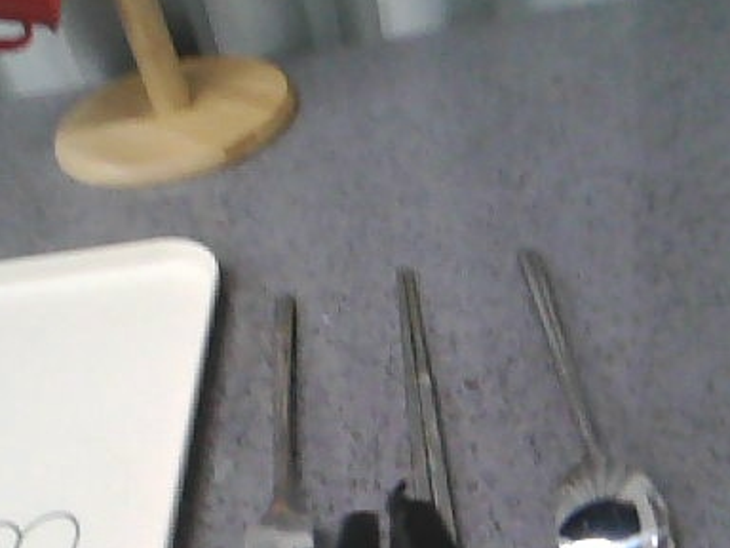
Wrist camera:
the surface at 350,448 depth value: 35 centimetres
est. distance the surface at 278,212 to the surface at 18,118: 24 centimetres
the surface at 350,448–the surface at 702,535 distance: 13 centimetres
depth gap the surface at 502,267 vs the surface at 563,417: 8 centimetres
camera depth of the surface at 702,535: 30 centimetres
